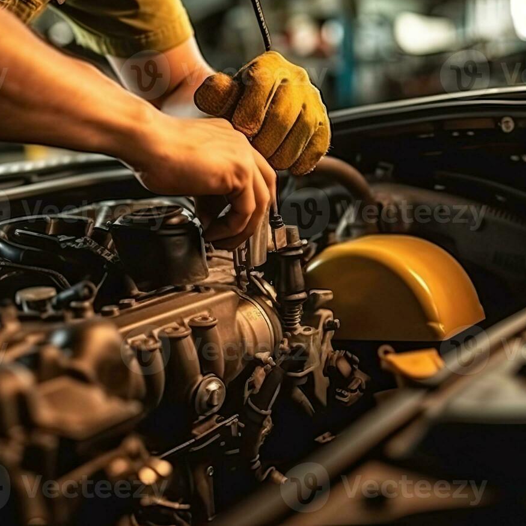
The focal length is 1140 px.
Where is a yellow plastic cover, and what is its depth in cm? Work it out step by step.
Pixel: (395, 289)
Opposite edges: (306, 270), (481, 307)
Size in the image = sqrt((481 - 306)^2 + (307 - 270)^2) = 179 px
Actual size ≈ 16.7 cm
Distance = focal length * actual size / size in the image = 1140 * 16.7 / 179 = 106.4 cm
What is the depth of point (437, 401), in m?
0.718
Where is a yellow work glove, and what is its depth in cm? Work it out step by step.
Pixel: (271, 110)
Opposite edges: (218, 73), (327, 149)
Size in the image = sqrt((327 - 218)^2 + (149 - 73)^2) = 133 px
Actual size ≈ 11.6 cm
Distance = focal length * actual size / size in the image = 1140 * 11.6 / 133 = 99.4 cm
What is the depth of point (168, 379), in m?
0.879
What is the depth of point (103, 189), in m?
1.387
